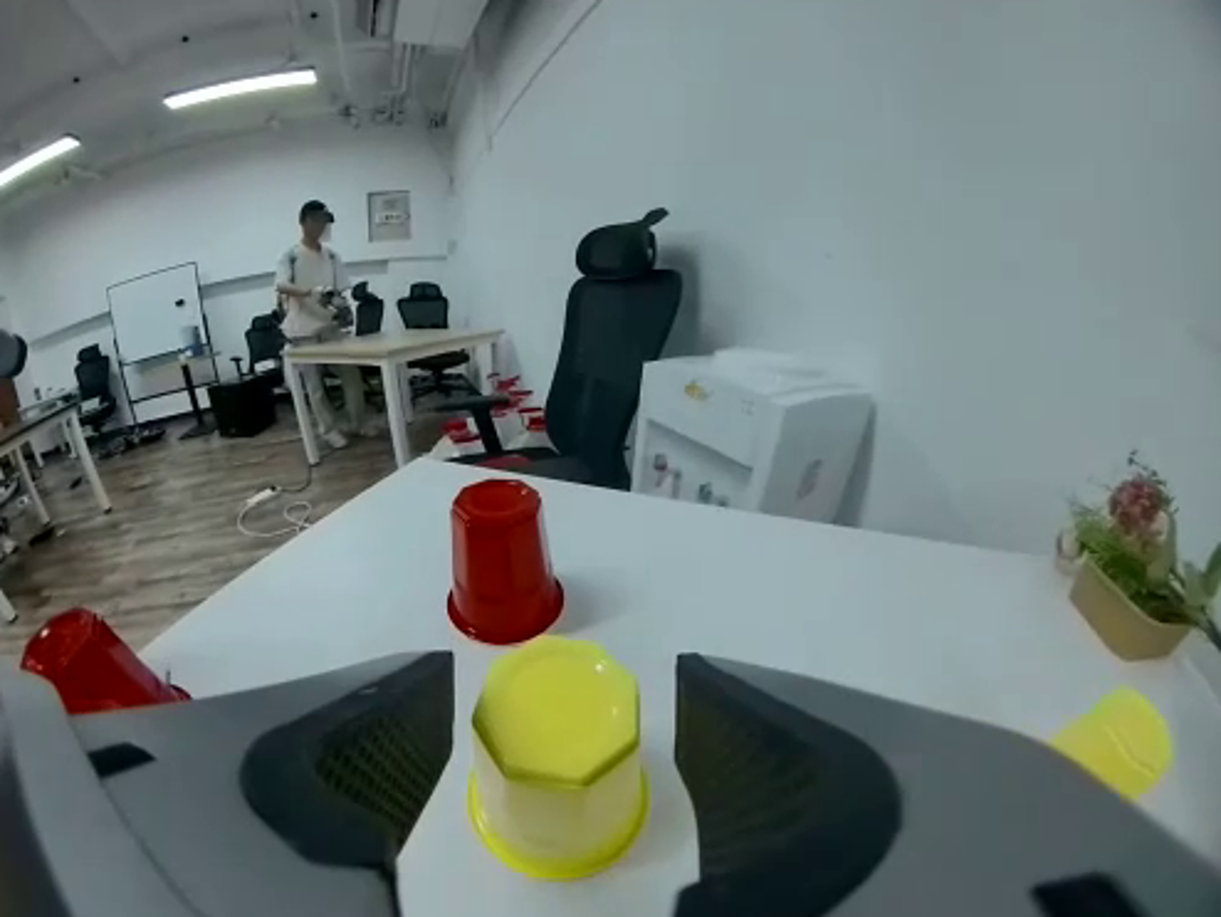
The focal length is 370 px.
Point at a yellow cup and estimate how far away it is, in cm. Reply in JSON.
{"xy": [557, 792], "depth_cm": 8.2}
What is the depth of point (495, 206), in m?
2.219
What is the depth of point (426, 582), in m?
0.250
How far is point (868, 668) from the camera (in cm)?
17.4
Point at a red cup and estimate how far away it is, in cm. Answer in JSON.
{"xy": [507, 596], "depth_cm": 19.7}
